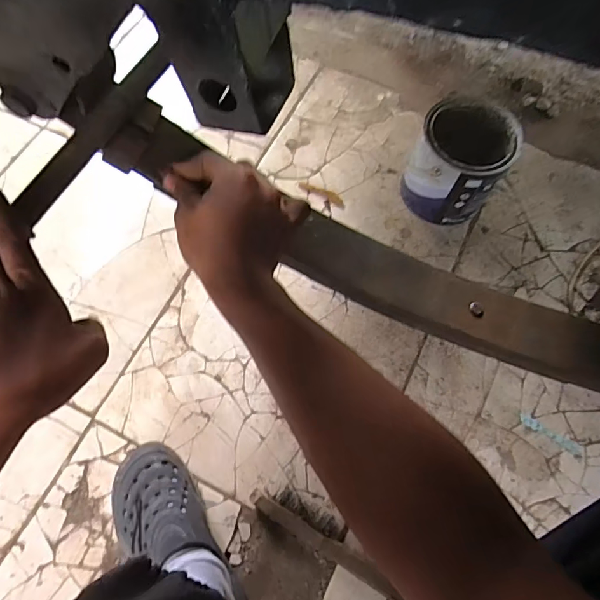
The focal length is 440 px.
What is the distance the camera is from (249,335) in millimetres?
324

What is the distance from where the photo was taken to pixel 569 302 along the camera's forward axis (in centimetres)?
72.5

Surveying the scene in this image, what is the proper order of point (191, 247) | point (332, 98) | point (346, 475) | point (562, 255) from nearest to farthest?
point (346, 475) < point (191, 247) < point (562, 255) < point (332, 98)

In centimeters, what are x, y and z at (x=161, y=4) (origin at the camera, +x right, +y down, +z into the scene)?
(-7.1, -15.2, 22.6)

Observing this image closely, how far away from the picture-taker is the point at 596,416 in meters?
0.663

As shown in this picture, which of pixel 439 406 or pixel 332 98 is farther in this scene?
pixel 332 98

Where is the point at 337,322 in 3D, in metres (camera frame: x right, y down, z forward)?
(0.061, 0.037, 0.719)

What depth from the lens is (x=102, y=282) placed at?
724 mm

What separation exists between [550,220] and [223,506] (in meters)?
0.710

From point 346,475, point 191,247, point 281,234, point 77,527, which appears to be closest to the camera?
point 346,475

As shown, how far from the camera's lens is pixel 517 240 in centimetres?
76.1

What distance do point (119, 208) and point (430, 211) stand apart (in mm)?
555

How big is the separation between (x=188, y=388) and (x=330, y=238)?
1.189 feet

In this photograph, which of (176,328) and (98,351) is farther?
(176,328)

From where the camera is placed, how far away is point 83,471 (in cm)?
63.4

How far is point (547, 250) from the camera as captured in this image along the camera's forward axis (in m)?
0.754

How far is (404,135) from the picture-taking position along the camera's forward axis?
818mm

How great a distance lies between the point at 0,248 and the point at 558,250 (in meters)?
0.785

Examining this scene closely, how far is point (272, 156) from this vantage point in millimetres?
816

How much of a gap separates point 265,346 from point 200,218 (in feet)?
0.370

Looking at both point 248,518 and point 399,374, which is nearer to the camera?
point 248,518

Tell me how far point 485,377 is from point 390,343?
0.153m

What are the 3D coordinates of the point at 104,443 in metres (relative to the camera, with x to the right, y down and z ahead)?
(-0.287, 0.212, 0.648)
